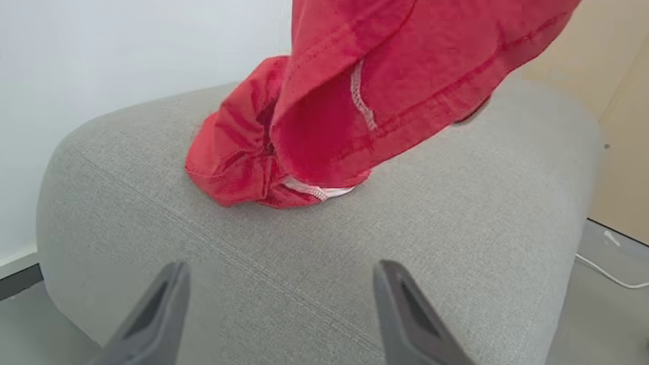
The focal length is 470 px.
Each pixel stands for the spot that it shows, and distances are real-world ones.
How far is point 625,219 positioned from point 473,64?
1.512 metres

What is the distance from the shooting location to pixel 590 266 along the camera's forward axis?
125.6 cm

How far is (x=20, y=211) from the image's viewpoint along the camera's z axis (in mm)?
615

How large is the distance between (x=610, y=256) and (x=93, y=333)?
4.495 feet

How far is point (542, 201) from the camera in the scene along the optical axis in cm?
61.2

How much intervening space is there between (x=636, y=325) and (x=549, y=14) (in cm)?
111.6

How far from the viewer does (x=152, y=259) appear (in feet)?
1.379

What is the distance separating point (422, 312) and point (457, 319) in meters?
0.308

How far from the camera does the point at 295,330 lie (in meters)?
0.370

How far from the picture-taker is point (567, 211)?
0.645 meters

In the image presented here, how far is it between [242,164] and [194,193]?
5.8 centimetres

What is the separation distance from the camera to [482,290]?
0.414 m

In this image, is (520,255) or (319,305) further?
(520,255)

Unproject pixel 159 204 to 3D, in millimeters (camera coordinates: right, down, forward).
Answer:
(-158, 21, 432)

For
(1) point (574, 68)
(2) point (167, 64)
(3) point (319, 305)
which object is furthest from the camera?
(1) point (574, 68)

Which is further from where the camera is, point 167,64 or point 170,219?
point 167,64

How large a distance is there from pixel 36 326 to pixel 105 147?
0.337 metres

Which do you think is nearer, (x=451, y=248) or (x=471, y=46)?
(x=471, y=46)

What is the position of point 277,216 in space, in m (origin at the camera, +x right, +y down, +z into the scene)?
(-0.044, 0.032, 0.428)

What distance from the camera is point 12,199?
0.597 metres

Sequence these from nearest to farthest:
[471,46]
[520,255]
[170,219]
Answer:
1. [471,46]
2. [170,219]
3. [520,255]

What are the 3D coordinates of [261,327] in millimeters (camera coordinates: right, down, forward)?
(-54, 124, 378)

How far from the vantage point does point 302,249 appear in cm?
40.5
